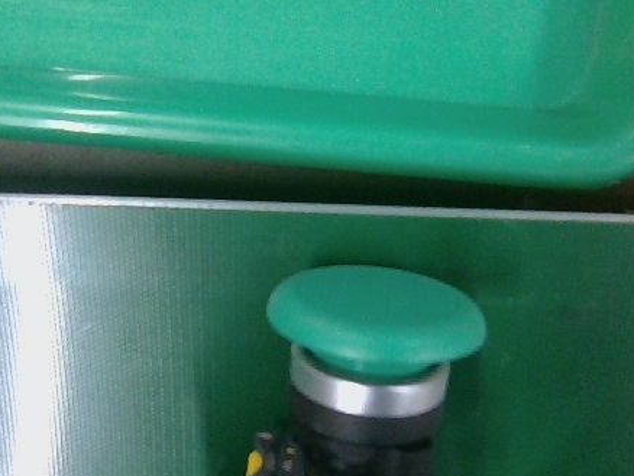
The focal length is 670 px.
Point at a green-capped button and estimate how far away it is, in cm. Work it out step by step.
Pixel: (372, 321)
Endpoints: (271, 323), (484, 323)
Apparent span = 484 - 271 = 213 px
Real span ≈ 3.9 cm
Depth = focal length × real span / apparent span = 670 × 3.9 / 213 = 12.3 cm
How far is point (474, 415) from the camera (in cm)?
14.6
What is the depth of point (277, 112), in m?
0.175
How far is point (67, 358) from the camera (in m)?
0.145
